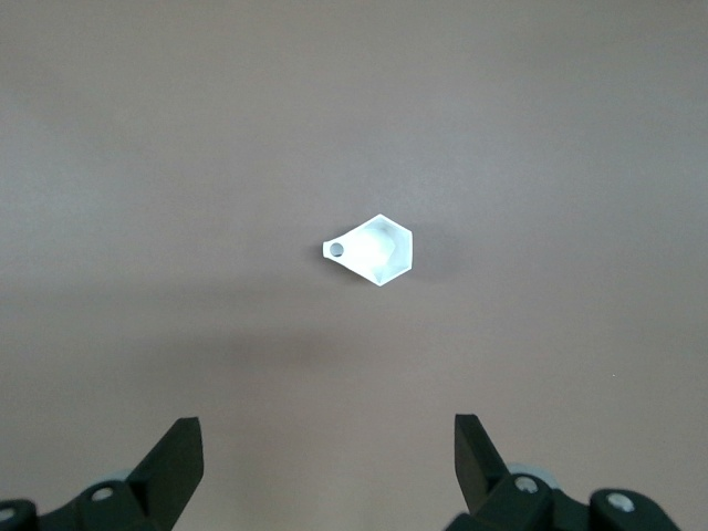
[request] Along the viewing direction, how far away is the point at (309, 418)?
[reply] 0.645 m.
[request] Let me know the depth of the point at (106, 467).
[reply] 0.652 m.
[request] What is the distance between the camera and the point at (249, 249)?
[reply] 0.617 m.
